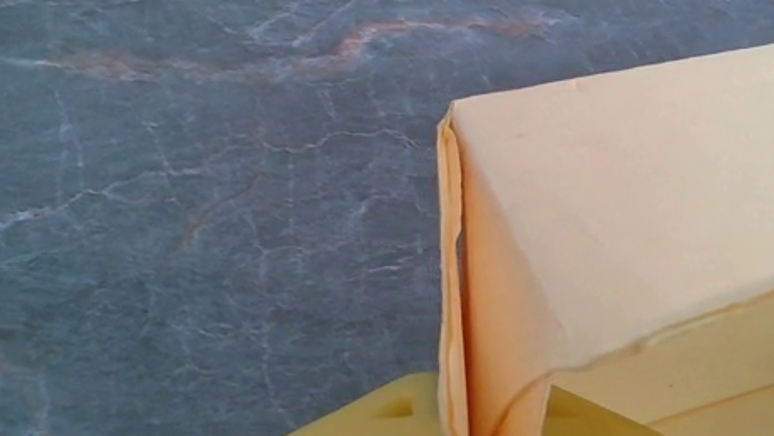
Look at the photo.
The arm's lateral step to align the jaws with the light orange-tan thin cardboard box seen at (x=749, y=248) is 3cm right.
